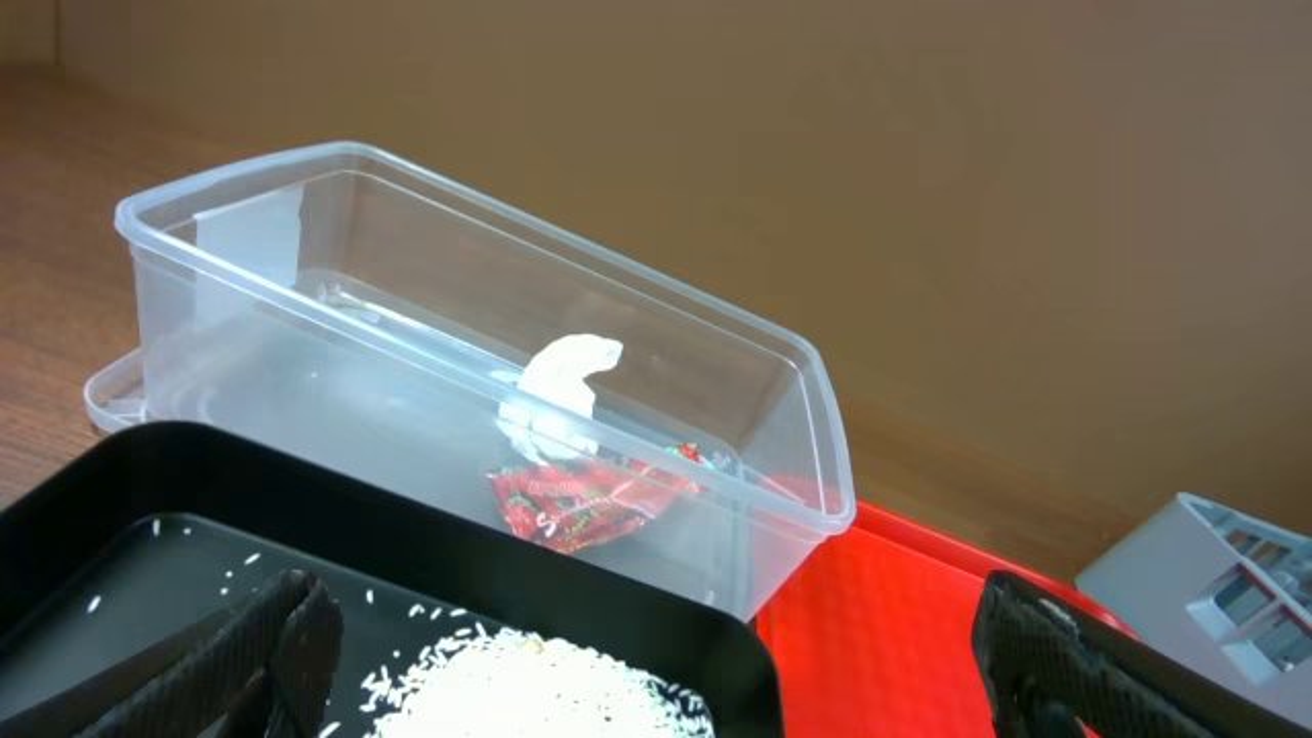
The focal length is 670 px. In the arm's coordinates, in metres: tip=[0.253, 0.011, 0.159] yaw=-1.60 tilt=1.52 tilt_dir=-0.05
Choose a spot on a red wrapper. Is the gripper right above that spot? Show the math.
Red wrapper: at (577, 505)
Where the gripper would land: below the image
Gap right in the image ~ 0.012 m
Gap up in the image ~ 0.147 m
Image right, in the arm's axes = (cos(yaw), sin(yaw)) = (cos(-1.60), sin(-1.60)) = (-0.029, -1.000)
Image up, in the arm's axes = (-sin(yaw), cos(yaw)) = (1.000, -0.029)
Move = gap right * image right + gap up * image up = 0.012 * (-0.029, -1.000) + 0.147 * (1.000, -0.029) = (0.147, -0.016) m
Target = tip + move = (0.253, 0.011) + (0.147, -0.016) = (0.400, -0.005) m
Distance to move = sqrt(0.147**2 + (-0.016)**2) = 0.148 m
Lined up (within 0.02 m)? 0.148 >= 0.02, so no
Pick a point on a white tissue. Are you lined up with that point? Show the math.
White tissue: at (581, 355)
Where the gripper would land: below the image
Gap right in the image ~ 0.000 m
Gap up in the image ~ 0.269 m
Image right, in the arm's axes = (cos(yaw), sin(yaw)) = (cos(-1.60), sin(-1.60)) = (-0.029, -1.000)
Image up, in the arm's axes = (-sin(yaw), cos(yaw)) = (1.000, -0.029)
Move = gap right * image right + gap up * image up = 0.000 * (-0.029, -1.000) + 0.269 * (1.000, -0.029) = (0.269, -0.008) m
Target = tip + move = (0.253, 0.011) + (0.269, -0.008) = (0.522, 0.003) m
Distance to move = sqrt(0.269**2 + (-0.008)**2) = 0.269 m
Lined up (within 0.02 m)? 0.269 >= 0.02, so no
